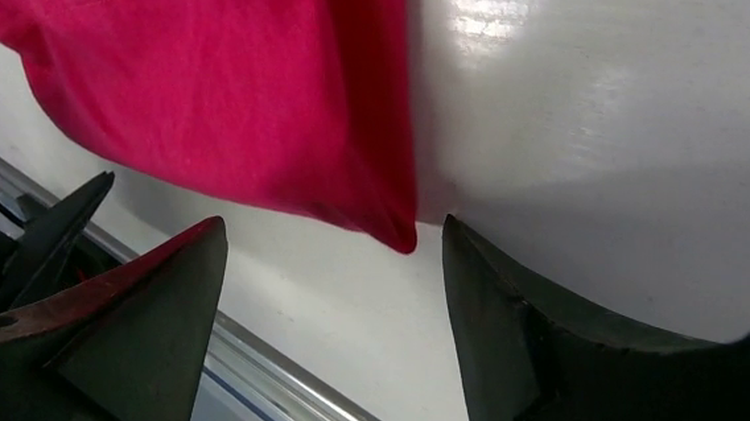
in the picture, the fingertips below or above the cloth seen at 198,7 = Below
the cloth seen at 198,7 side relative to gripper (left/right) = Left
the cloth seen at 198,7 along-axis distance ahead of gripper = 6 cm
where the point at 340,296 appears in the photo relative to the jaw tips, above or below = Below
